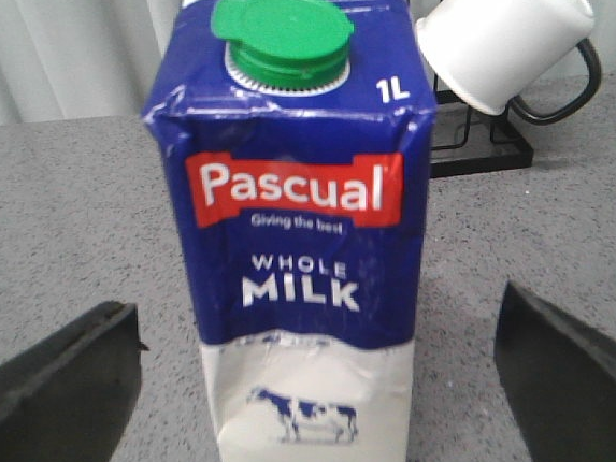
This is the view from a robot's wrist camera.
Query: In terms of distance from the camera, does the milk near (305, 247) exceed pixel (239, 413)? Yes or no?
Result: No
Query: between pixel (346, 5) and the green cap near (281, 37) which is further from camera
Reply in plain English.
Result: Pixel (346, 5) lies farther out.
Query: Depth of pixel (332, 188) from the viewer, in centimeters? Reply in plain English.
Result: I'd estimate 13.3 centimetres.
